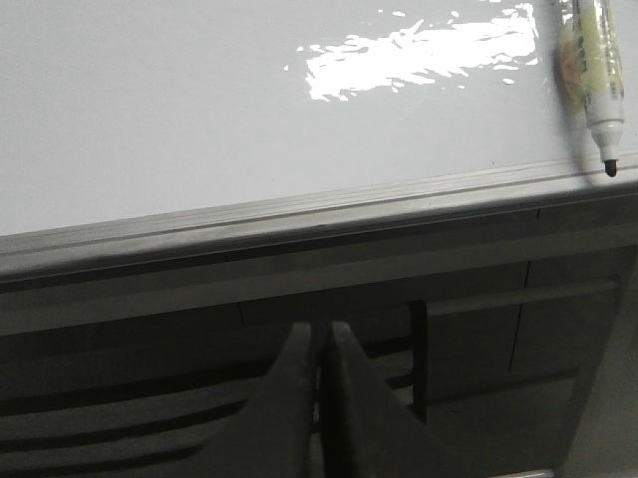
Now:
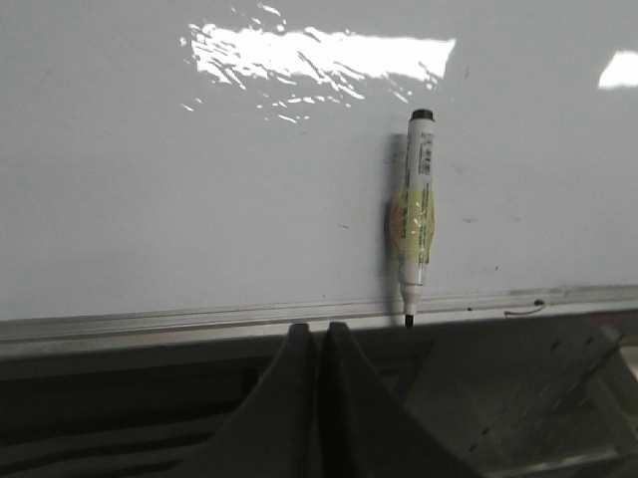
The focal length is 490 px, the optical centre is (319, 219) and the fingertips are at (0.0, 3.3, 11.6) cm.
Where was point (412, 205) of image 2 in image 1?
[589, 28]
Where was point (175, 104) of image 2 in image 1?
out of view
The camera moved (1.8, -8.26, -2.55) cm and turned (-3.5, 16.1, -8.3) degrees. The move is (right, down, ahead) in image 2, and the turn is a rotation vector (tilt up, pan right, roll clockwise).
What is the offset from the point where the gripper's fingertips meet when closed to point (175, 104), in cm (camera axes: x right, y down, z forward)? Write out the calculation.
Same point in image 1: out of view, so can't triangulate
Depth by eye ≈ 27.6 cm
Right of the camera = (x − centre x) × depth ÷ focal length = (175 − 319) × 27.6 ÷ 490 = -8.1 cm
Down from the camera = (y − centre y) × depth ÷ focal length = (104 − 219) × 27.6 ÷ 490 = -6.5 cm
Offset = (right, down, depth) − fingertips = (-8.1, -6.5, 27.6) − (0.0, 3.3, 11.6) = (-8.1, -9.8, 16.0) cm
Is that point where the fingertips would close? no
